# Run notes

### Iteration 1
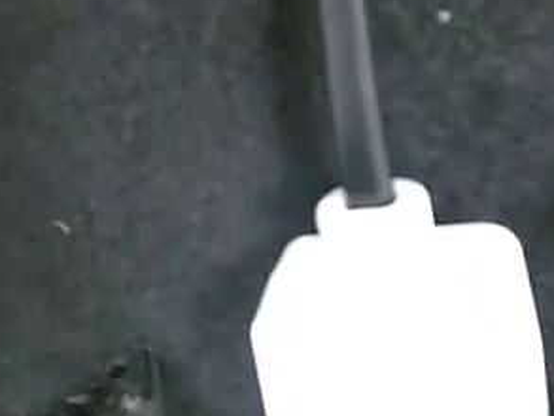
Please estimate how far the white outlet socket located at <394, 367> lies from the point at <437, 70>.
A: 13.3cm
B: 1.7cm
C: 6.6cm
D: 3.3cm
D
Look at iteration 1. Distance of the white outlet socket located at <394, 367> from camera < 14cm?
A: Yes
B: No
A

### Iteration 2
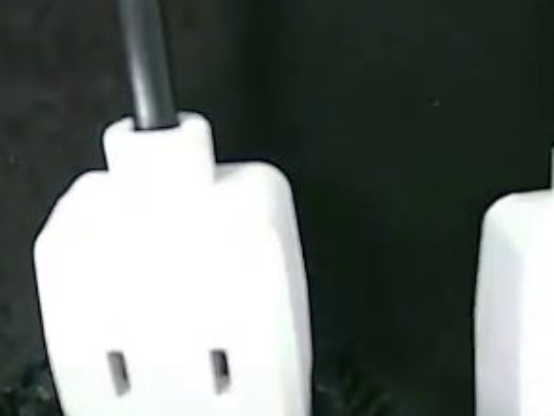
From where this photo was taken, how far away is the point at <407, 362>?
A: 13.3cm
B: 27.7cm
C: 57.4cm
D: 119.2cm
A

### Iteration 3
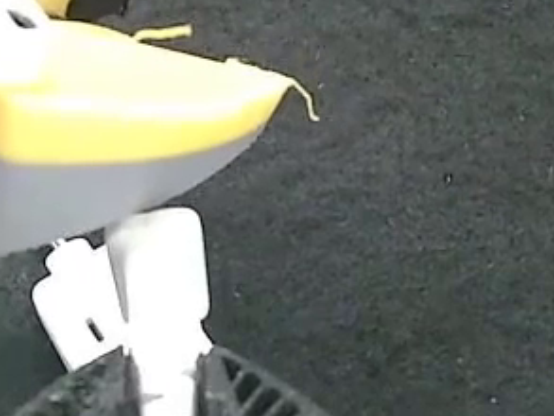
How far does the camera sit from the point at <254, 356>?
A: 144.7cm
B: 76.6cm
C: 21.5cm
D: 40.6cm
C
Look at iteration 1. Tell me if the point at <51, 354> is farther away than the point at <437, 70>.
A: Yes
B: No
A
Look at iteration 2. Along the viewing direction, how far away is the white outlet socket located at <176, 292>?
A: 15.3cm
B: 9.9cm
B
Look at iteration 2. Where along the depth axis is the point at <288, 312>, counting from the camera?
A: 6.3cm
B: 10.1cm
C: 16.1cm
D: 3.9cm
B
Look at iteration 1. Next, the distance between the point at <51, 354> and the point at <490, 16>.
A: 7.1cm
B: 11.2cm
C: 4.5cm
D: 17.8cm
A
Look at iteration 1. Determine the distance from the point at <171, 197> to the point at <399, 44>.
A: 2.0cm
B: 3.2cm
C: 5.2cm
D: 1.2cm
B
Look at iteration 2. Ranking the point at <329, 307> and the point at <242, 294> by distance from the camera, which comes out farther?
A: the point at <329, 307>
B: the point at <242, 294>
A
